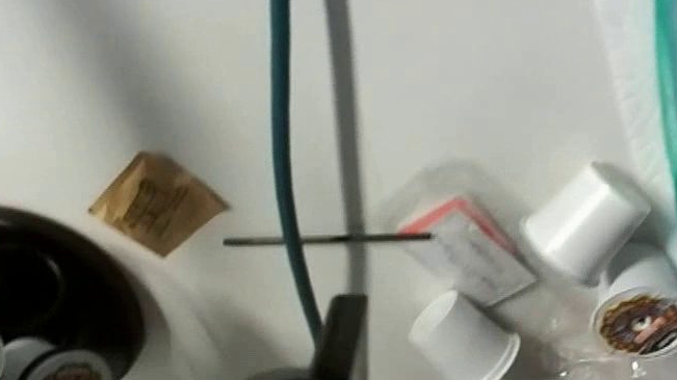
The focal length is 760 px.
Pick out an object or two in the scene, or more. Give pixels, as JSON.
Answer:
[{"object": "cable", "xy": [279, 77]}]

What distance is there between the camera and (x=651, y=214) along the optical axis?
0.366m

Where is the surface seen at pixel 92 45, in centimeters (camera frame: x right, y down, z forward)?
(-11.7, -6.9, 39.2)

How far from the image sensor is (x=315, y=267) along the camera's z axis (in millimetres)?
438

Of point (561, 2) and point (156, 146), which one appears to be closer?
point (561, 2)

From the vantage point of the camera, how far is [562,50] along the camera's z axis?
338 millimetres

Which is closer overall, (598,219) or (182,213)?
(598,219)

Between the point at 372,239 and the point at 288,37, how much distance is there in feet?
0.385

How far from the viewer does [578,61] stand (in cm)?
33.8

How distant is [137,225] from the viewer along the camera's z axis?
444mm

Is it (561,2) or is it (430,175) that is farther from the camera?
(430,175)

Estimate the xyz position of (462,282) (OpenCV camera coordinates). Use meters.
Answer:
(0.069, 0.052, 0.416)

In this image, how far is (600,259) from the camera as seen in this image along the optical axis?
348 mm

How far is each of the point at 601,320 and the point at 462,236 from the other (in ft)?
0.276

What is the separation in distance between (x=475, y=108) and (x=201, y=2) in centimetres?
13.5

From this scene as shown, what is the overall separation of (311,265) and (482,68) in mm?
155

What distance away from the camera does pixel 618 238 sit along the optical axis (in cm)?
34.6

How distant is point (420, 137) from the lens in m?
0.376
